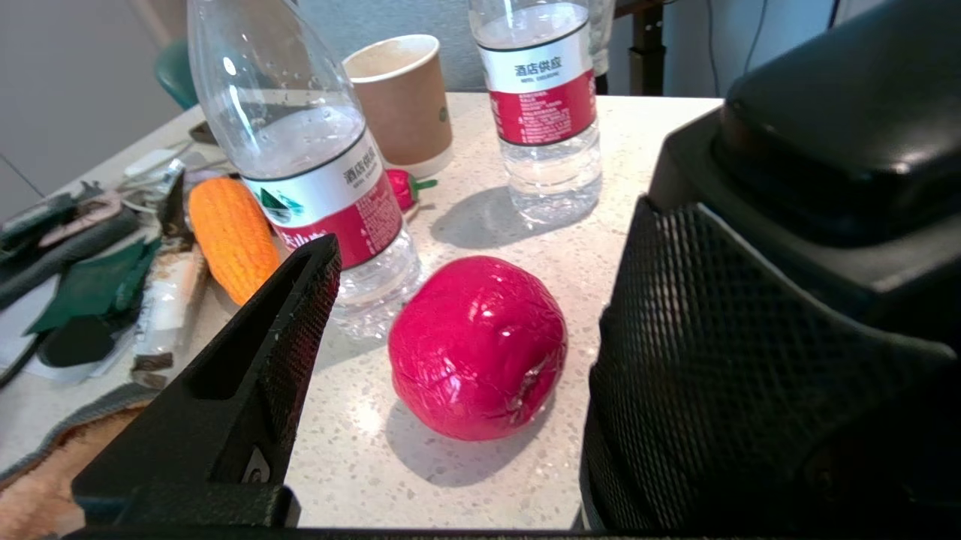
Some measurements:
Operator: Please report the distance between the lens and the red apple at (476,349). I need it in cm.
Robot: I'd estimate 18.9 cm.
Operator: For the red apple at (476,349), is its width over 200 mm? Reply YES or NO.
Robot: NO
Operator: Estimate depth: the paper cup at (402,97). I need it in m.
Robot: 0.359 m.
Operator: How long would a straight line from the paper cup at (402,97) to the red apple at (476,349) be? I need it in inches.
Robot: Close to 9.5 in.
